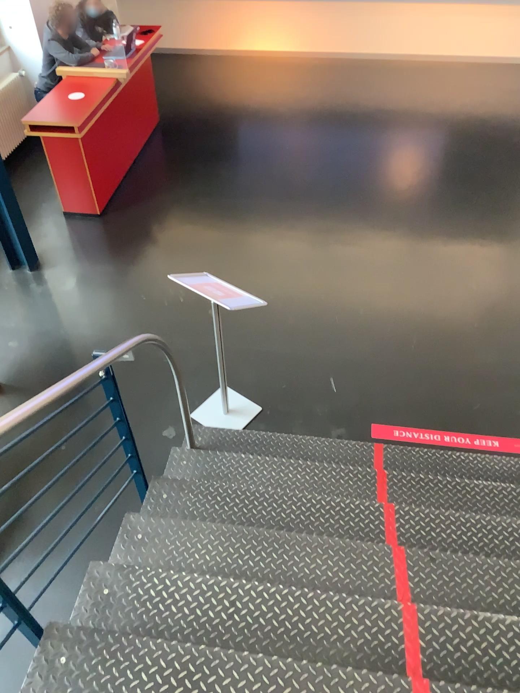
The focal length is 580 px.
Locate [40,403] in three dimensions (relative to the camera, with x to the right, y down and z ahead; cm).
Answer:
(-61, 18, 162)

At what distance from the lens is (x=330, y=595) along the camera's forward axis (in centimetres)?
203

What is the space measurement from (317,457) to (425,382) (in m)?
1.09

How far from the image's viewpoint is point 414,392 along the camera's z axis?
3.75 m

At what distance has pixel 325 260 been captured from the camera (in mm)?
4762

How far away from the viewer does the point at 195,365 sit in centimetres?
402

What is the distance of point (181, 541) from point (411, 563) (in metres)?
0.92

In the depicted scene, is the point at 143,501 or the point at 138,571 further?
the point at 143,501

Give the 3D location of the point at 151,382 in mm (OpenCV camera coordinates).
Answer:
(-708, 281, 3801)

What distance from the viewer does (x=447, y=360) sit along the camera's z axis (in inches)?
154

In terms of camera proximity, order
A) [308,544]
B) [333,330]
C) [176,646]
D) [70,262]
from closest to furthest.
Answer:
[176,646], [308,544], [333,330], [70,262]

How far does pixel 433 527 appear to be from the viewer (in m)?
2.46

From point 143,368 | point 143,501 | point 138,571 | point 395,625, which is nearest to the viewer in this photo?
point 395,625

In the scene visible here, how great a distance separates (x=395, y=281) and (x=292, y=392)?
55.2 inches

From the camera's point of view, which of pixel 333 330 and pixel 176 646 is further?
pixel 333 330

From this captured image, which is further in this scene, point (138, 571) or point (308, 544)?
point (308, 544)

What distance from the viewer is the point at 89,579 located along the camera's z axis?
2.06 meters

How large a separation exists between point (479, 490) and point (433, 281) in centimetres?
210

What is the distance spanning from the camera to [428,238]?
195 inches

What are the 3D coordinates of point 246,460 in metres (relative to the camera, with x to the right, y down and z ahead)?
(-0.07, 0.64, 3.04)

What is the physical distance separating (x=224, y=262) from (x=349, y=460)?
85.8 inches

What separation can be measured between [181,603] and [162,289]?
2.90m

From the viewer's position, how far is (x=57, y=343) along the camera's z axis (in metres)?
4.15
